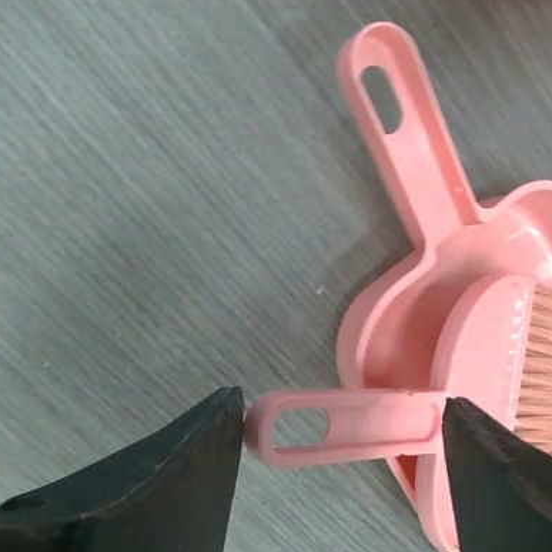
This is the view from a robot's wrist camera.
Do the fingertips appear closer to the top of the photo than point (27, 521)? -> yes
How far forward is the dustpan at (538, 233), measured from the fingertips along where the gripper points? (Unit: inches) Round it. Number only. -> 5
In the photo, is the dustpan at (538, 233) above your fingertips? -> yes
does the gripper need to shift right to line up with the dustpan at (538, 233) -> yes
